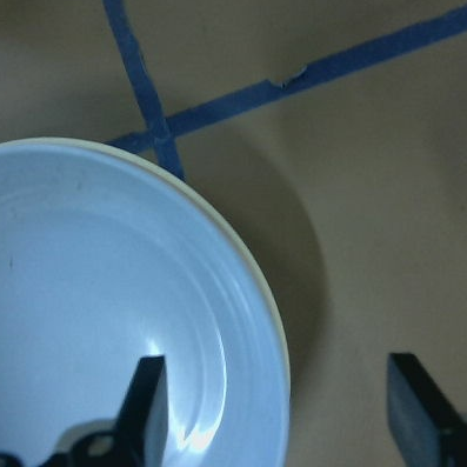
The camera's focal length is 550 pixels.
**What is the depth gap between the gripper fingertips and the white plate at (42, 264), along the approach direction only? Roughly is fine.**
4 in

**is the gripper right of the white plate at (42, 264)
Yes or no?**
yes

